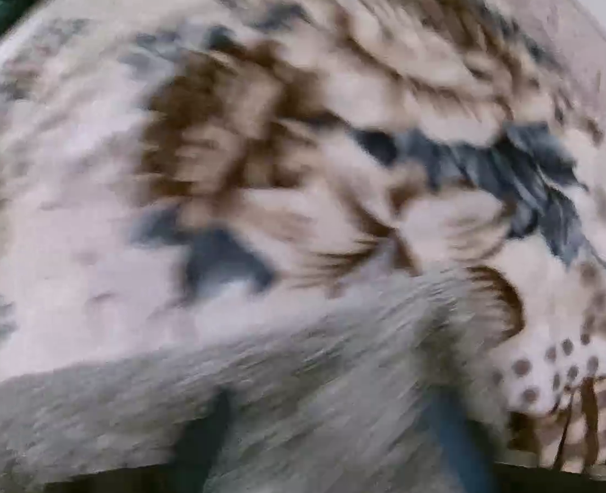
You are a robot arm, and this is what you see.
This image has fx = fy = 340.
Is pixel (452,39) nearer to the point the photo was taken from than pixel (108,69)? Write 1 for yes and 0 for no. 1
How far would I have to move to get from pixel (452,39) to pixel (568,110) in a straight line? Reply in plain English. Between pixel (452,39) and pixel (568,110), the distance is 13.2 cm.
What's the camera's distance to pixel (568,110)? Reply in plain English. The camera is separated from pixel (568,110) by 23.4 cm.
Say the depth of pixel (246,72). Reply in plain English. Relative to the camera, pixel (246,72) sits at a depth of 26.3 cm.
